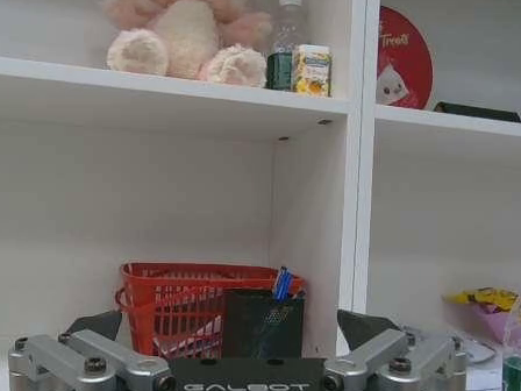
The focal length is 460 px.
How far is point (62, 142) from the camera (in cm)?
69.8
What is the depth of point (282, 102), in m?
0.532
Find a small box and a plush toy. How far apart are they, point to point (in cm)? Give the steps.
Small box: at (311, 62), depth ≈ 59.1 cm
Plush toy: at (188, 27), depth ≈ 61.5 cm
Gap in the image plane ≈ 16.9 cm
Depth gap = 61.5 − 59.1 = 2.4 cm
Total distance = √(gap in the image plane² + depth gap²) = √(16.9² + 2.4²) = 17.1 cm
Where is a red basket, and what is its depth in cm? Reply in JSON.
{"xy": [171, 300], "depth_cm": 55.7}
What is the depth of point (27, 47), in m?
0.690
